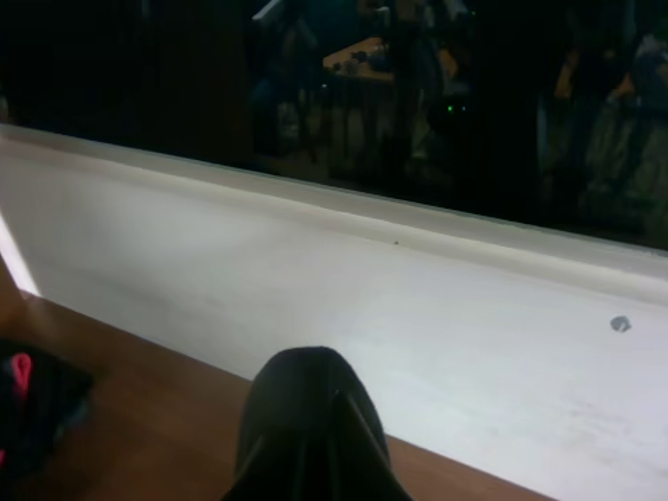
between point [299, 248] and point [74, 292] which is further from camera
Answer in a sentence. Of point [299, 248] and point [74, 292], the more distant from the viewpoint is point [74, 292].
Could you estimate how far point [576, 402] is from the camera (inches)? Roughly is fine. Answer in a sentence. The camera is separated from point [576, 402] by 21 inches.
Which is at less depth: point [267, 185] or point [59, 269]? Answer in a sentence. Measured from the camera, the closer of point [267, 185] and point [59, 269] is point [267, 185].
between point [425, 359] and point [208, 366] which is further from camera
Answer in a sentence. Of point [425, 359] and point [208, 366], the one with the larger depth is point [208, 366].
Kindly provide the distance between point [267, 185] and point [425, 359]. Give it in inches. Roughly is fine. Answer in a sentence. Taking depth into account, point [267, 185] and point [425, 359] are 12 inches apart.
